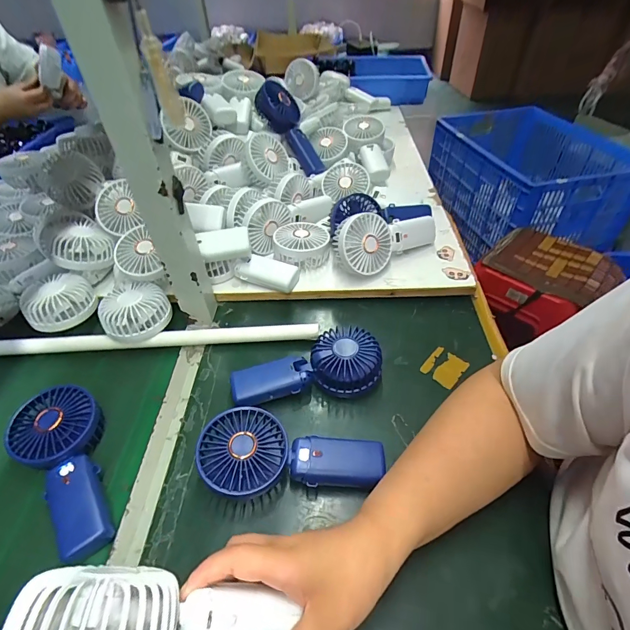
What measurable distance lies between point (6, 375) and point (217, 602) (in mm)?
442

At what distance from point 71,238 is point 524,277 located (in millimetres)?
994

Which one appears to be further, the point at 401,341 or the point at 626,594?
the point at 401,341

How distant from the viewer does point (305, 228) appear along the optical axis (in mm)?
582

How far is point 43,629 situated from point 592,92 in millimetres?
2196

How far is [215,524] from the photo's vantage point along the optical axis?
35.3cm

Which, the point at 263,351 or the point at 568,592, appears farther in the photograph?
the point at 263,351

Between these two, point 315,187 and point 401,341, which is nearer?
point 401,341

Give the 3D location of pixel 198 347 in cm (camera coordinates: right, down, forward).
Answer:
(-16.0, 4.5, 50.9)

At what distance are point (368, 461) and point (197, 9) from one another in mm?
1772

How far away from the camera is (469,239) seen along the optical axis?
151.9 cm

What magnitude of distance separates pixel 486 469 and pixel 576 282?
0.831 m

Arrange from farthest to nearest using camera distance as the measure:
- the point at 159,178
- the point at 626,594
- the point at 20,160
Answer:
1. the point at 20,160
2. the point at 159,178
3. the point at 626,594

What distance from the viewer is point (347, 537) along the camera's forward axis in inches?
10.61

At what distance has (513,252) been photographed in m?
1.024

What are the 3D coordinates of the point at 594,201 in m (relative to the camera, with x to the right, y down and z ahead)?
(0.927, -0.376, 1.230)

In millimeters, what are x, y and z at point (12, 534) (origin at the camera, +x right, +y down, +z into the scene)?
(-296, 215, 364)

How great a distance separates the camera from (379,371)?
447 mm

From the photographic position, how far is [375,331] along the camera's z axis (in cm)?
51.9

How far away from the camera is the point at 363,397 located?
44.9 cm

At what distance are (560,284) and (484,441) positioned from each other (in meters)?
0.797

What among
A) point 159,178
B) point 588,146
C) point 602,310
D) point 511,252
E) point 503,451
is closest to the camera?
point 602,310

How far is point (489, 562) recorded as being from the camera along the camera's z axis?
1.075ft
